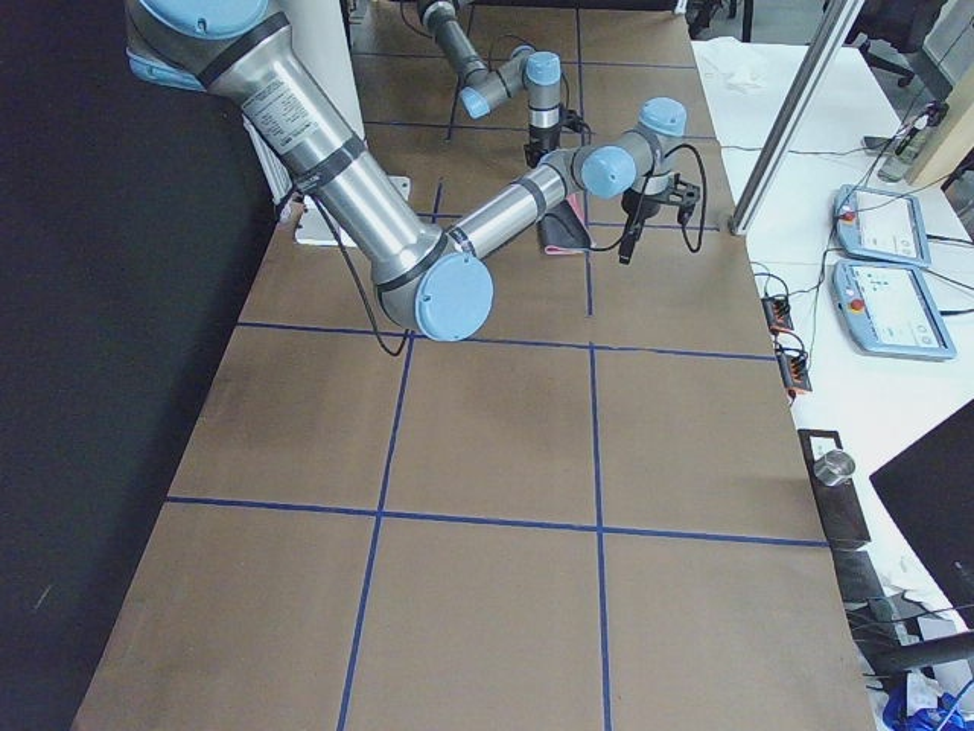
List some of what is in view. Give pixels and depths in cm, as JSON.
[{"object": "aluminium frame post", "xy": [836, 29], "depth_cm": 101.9}, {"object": "black monitor", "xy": [927, 489], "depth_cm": 88.2}, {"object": "black tray", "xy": [839, 506], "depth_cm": 106.9}, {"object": "metal cup", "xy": [830, 469], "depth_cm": 107.9}]
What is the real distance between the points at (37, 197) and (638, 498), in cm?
105.6
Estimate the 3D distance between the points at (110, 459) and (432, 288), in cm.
74.2
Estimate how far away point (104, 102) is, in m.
0.891
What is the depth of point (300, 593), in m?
0.945
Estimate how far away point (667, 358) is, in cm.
122.2
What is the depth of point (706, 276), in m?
1.362
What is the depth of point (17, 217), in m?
0.746
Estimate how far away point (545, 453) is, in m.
1.091
